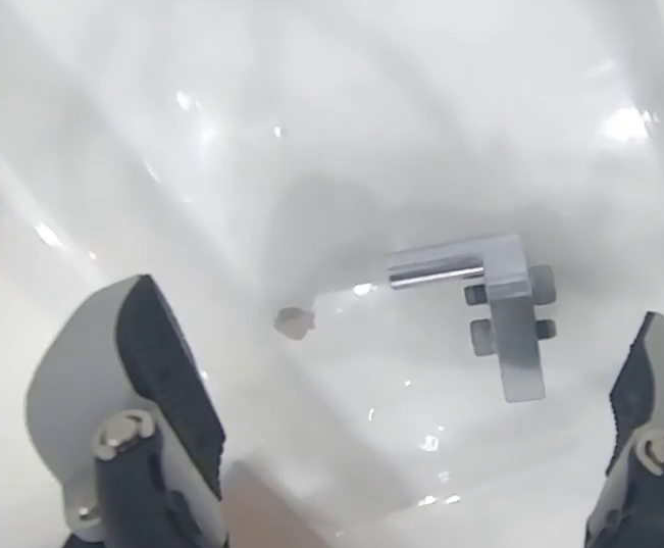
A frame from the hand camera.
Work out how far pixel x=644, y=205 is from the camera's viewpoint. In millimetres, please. About 110 mm from the camera.
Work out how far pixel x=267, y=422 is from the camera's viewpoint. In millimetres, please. About 164 mm from the camera.
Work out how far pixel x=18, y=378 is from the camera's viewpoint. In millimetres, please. About 179 mm from the camera.
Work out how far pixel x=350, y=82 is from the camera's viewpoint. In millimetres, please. About 114 mm from the camera.
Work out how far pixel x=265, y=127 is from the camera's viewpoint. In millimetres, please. About 123 mm from the camera.
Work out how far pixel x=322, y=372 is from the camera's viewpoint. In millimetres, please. About 151 mm from the camera.
